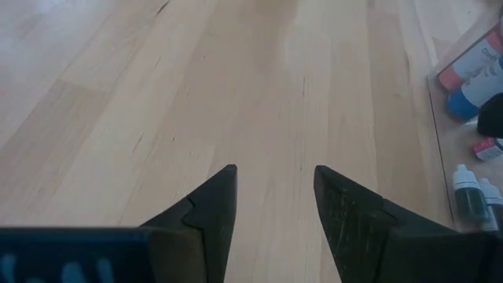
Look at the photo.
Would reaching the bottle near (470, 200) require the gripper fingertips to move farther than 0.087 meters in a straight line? yep
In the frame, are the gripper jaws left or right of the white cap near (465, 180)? left
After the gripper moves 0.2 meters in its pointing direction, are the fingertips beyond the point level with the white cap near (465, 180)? yep
